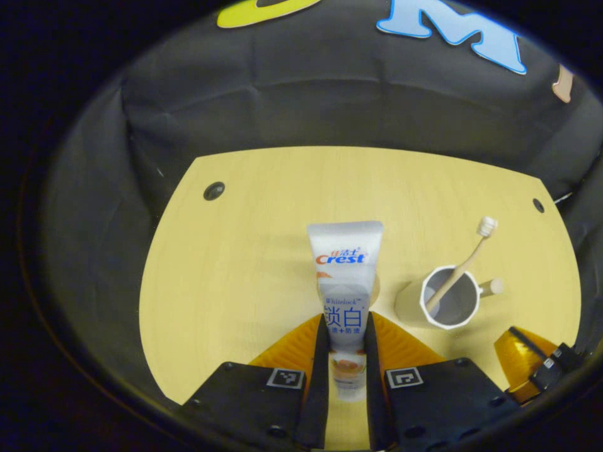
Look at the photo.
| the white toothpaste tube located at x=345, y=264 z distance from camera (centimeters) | 9.2 |
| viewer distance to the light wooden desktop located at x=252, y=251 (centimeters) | 33.3 |
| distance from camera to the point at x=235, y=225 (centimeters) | 36.6 |
